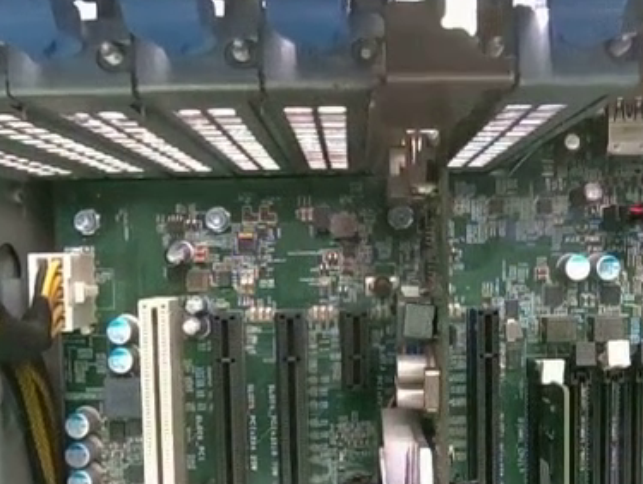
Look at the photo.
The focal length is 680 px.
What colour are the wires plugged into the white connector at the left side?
Yellow and black
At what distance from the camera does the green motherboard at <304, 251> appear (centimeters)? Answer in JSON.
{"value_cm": 21.5}
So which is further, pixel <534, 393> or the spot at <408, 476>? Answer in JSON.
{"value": "pixel <534, 393>"}
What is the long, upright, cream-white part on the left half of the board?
An expansion slot
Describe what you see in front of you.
You are looking into an open computer case with a green circuit board inside. The board holds a white slot, several black slots and small round silver capacitors, with a wired white connector on the left. Metal slot covers with vent holes and blue parts run along the top.
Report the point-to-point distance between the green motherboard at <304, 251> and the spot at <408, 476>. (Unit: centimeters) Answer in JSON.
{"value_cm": 9.5}
